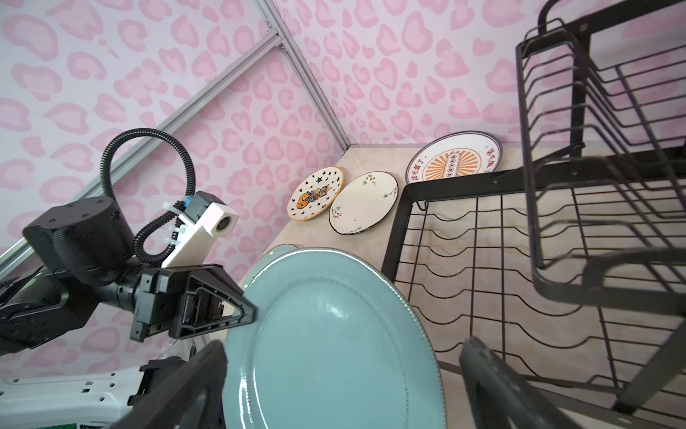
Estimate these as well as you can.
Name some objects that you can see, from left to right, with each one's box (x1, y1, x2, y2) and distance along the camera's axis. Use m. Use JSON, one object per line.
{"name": "plate with orange rim", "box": [286, 167, 344, 221], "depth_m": 0.793}
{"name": "white floral plate", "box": [329, 171, 398, 235], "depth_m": 0.633}
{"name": "plate with orange rim", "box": [406, 131, 502, 184], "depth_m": 0.552}

